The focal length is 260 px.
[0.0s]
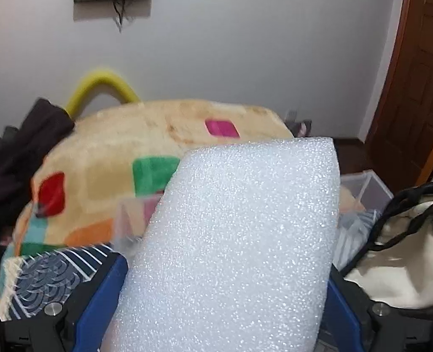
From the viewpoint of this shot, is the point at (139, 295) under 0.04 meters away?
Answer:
no
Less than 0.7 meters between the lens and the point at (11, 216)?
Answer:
yes
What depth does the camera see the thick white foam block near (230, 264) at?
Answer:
~0.093 meters
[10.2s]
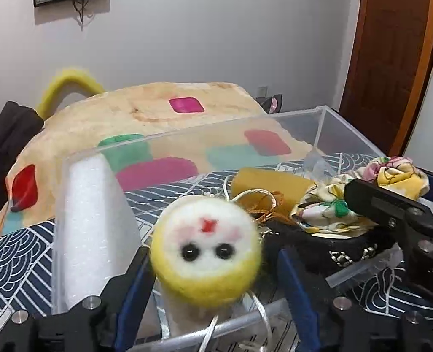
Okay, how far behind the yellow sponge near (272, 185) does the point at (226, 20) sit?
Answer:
~1.167 meters
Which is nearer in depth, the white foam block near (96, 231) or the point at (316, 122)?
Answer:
the white foam block near (96, 231)
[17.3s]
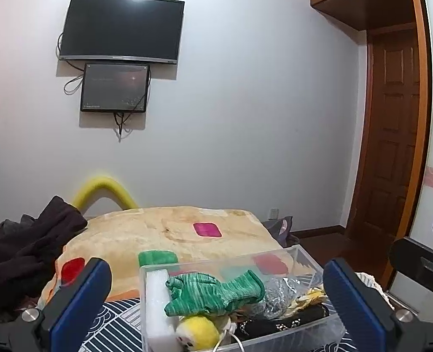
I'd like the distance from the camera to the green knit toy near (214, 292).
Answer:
~0.259 meters
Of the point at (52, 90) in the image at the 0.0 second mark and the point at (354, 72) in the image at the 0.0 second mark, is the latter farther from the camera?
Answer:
yes
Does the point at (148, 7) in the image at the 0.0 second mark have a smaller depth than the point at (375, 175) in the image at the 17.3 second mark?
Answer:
yes
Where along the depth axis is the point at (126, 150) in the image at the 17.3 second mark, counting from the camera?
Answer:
~1.517 meters
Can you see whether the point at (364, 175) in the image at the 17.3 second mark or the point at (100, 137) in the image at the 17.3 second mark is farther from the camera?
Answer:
the point at (364, 175) in the image at the 17.3 second mark
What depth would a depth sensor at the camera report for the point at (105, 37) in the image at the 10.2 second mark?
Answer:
~1.151 meters
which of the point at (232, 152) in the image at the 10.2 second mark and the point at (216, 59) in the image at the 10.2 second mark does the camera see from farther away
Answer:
the point at (216, 59) in the image at the 10.2 second mark
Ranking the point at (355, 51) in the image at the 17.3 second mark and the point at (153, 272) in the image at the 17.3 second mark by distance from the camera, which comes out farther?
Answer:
the point at (355, 51) in the image at the 17.3 second mark
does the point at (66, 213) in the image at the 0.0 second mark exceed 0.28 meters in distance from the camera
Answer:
yes
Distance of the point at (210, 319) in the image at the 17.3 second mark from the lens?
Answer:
~0.246 meters
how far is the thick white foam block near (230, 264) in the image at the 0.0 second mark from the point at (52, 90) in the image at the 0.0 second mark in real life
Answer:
~1.501 meters
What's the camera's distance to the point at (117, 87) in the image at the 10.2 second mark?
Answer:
~1.346 meters
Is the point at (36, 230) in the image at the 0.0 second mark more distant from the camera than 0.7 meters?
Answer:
no
